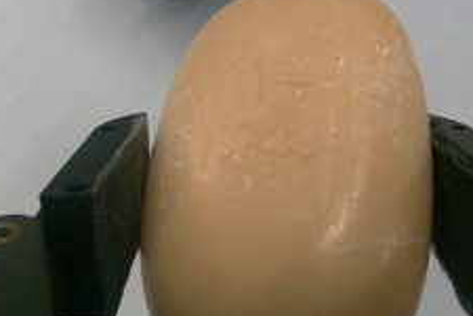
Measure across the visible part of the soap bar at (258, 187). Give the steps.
Actual size ~ 5.6 cm
Edges: (148, 187), (429, 187)
Apparent size = 429 - 148 = 281 px
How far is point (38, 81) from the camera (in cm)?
22.4
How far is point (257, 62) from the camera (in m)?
0.091
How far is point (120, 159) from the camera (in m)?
0.086
